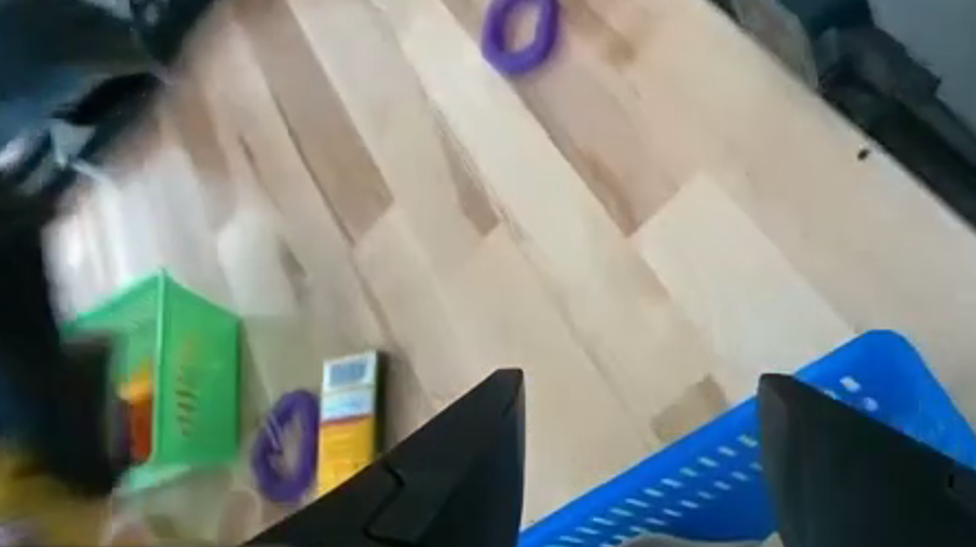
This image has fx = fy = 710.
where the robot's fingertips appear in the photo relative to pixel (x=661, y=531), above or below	Above
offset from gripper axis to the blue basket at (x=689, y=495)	Right by 29 mm, down by 93 mm
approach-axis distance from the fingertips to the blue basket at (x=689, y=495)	107 mm
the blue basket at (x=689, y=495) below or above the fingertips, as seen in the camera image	Below
